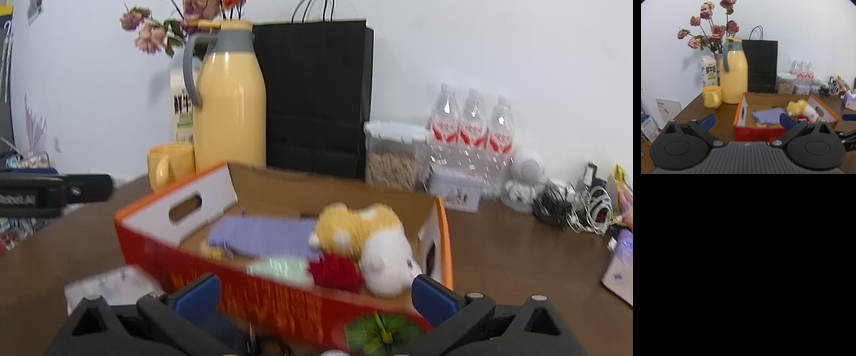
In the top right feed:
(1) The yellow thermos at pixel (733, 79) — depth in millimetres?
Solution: 447 mm.
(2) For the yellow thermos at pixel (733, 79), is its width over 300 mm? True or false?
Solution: False.
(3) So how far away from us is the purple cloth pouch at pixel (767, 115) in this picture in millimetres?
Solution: 368 mm.
